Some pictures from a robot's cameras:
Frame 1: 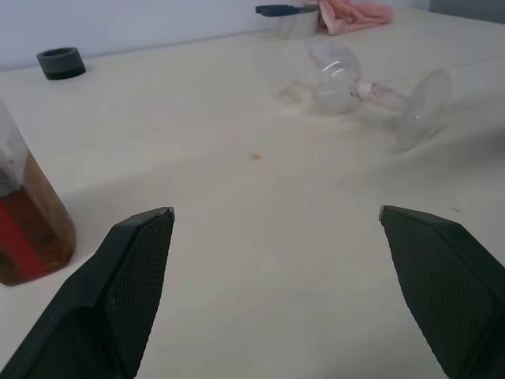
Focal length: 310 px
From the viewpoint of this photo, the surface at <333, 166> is twenty-seven centimetres away.
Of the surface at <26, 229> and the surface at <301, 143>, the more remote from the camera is the surface at <301, 143>.
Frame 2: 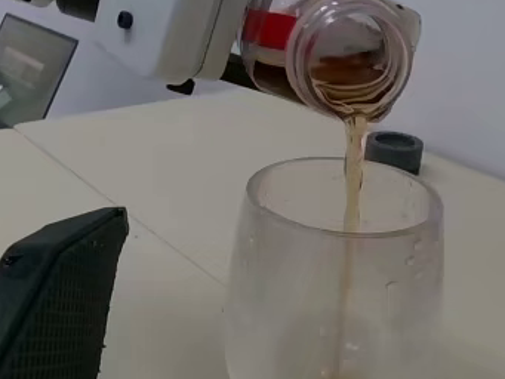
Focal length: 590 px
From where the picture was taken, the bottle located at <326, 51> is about seventeen centimetres away.
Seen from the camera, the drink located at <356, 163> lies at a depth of nineteen centimetres.
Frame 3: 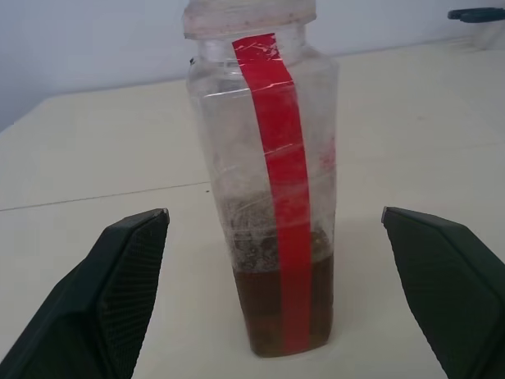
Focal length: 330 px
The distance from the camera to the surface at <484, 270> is six centimetres.
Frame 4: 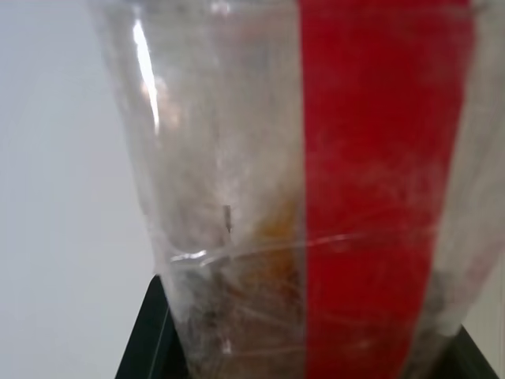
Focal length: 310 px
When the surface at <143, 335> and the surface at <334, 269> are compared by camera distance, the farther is the surface at <334, 269>.
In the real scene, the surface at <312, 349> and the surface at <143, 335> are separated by four centimetres, point to point.
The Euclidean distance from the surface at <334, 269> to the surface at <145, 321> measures five centimetres.
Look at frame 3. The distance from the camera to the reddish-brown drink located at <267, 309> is thirteen centimetres.
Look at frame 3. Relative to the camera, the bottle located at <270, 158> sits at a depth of ten centimetres.
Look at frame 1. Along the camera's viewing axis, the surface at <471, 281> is six centimetres out.
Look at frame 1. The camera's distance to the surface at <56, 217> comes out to twenty centimetres.
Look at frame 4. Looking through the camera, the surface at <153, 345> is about six centimetres away.
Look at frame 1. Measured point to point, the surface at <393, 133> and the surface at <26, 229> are thirty-one centimetres apart.
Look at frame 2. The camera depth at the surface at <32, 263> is seven centimetres.
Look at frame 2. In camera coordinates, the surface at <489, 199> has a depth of sixty centimetres.
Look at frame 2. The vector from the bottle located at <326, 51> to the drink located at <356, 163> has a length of four centimetres.
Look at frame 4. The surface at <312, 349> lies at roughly seven centimetres from the camera.
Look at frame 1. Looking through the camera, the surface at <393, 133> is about thirty centimetres away.
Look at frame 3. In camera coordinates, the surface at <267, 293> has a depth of thirteen centimetres.
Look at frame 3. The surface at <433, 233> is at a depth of eight centimetres.
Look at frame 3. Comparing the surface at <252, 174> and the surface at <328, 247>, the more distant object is the surface at <328, 247>.
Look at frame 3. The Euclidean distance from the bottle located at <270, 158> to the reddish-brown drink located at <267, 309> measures seven centimetres.
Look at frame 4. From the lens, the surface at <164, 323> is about seven centimetres away.
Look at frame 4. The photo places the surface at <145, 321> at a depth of seven centimetres.
